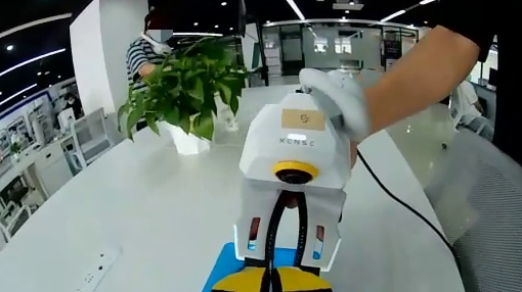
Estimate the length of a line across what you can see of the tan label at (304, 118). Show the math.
Physical size ≈ 2.5 cm
Edge pixels: (282, 117), (325, 120)
Apparent size = √((325 - 282)² + (120 - 117)²) = 43 px
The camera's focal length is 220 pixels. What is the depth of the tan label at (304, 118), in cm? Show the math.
Distance from the camera = focal length · physical size / apparent size = 220 · 2.5 / 43 = 12.8 cm
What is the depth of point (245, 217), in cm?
17.1
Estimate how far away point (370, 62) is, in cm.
509.9
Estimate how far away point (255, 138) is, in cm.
12.5
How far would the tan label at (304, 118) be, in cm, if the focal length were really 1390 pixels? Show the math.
Distance from the camera = focal length · physical size / apparent size = 1390 · 2.5 / 43 = 80.8 cm
